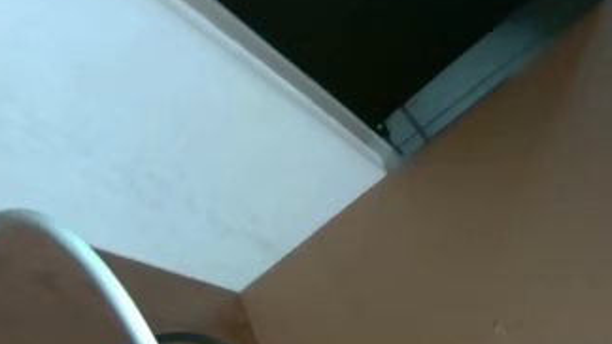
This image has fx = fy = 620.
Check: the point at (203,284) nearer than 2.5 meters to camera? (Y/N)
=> Y
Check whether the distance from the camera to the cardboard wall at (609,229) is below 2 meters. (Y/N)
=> Y
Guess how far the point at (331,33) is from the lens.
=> approx. 0.872 meters
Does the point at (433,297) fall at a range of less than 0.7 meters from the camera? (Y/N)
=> N
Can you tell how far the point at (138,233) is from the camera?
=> approx. 0.884 meters
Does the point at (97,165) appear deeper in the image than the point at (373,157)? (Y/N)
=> N
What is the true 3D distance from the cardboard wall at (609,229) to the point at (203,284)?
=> approx. 0.607 meters
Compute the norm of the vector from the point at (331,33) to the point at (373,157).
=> approx. 0.232 meters
